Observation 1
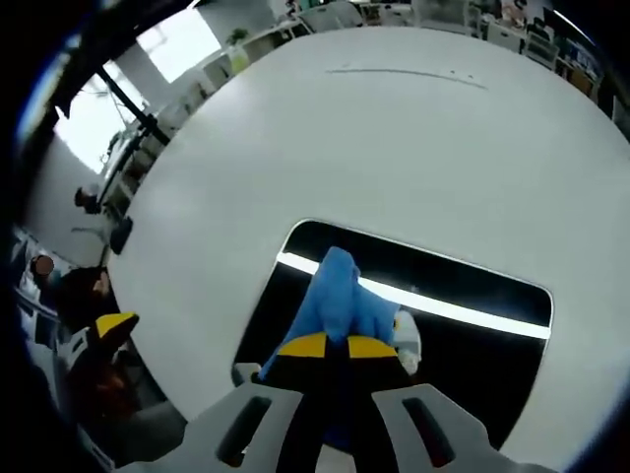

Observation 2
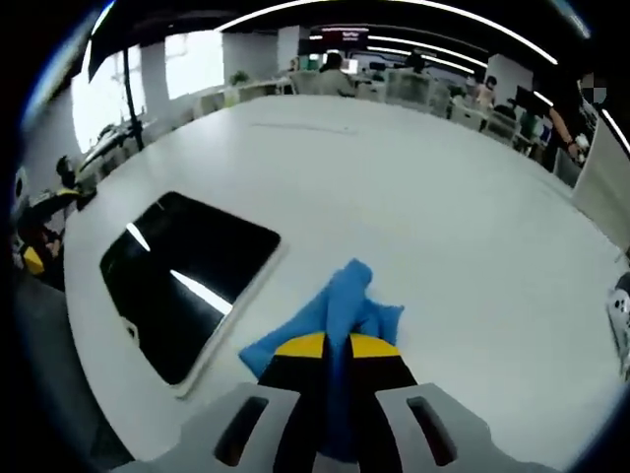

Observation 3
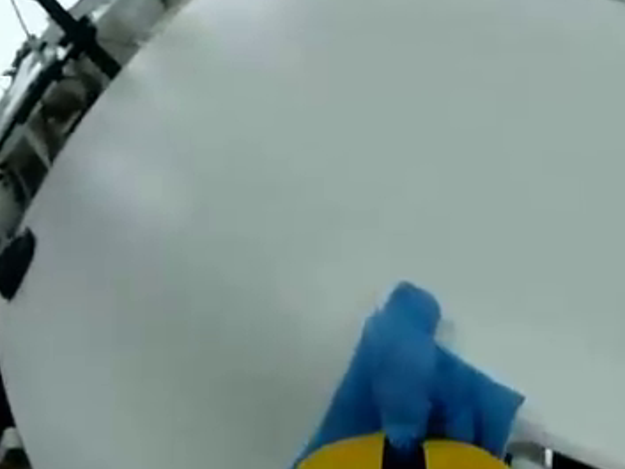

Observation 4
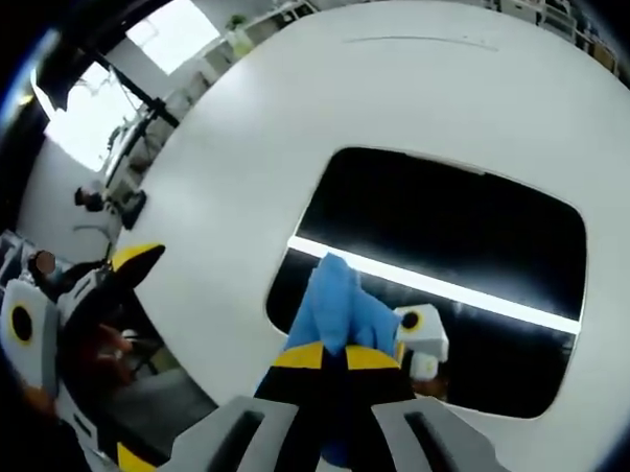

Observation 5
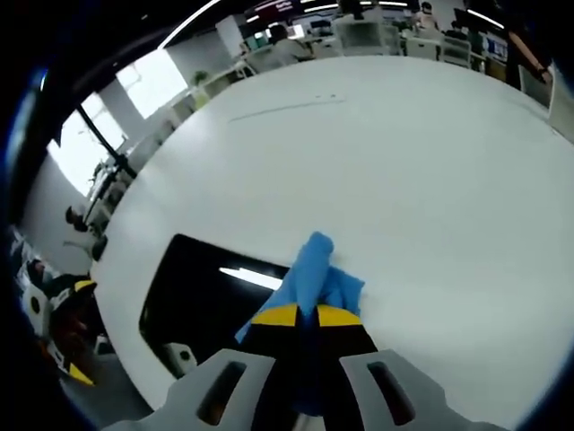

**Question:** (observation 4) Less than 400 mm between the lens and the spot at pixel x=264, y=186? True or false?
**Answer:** true

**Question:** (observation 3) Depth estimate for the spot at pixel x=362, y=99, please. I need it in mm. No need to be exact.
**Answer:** 219 mm

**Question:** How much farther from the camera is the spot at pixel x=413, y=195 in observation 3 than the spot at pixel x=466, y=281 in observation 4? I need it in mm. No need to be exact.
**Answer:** 64 mm

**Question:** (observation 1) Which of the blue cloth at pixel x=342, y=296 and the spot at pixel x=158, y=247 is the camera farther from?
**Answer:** the spot at pixel x=158, y=247

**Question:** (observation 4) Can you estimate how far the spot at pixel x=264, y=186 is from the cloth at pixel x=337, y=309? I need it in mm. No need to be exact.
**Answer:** 152 mm

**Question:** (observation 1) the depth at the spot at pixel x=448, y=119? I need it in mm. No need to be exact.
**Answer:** 184 mm

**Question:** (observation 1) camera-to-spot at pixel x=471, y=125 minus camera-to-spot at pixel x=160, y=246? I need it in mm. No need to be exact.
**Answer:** -66 mm

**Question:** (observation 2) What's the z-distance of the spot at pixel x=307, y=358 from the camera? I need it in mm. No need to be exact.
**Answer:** 80 mm

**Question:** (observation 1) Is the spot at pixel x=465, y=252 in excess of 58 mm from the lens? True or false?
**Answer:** true

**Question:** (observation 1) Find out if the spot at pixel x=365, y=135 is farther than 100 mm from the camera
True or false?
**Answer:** true

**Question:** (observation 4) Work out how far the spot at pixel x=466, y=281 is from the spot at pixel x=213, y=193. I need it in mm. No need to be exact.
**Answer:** 276 mm

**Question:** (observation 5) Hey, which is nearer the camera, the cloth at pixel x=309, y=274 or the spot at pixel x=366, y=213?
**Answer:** the cloth at pixel x=309, y=274

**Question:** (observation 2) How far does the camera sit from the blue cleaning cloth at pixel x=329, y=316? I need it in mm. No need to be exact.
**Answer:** 111 mm

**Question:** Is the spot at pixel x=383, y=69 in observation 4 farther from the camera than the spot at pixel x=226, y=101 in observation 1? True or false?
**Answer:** false

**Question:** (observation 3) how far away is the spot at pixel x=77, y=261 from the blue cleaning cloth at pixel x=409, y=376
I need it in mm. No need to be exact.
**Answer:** 315 mm

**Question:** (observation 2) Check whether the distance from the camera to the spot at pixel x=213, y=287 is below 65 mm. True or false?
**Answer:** false

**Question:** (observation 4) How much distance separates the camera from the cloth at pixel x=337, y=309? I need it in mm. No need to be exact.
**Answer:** 109 mm

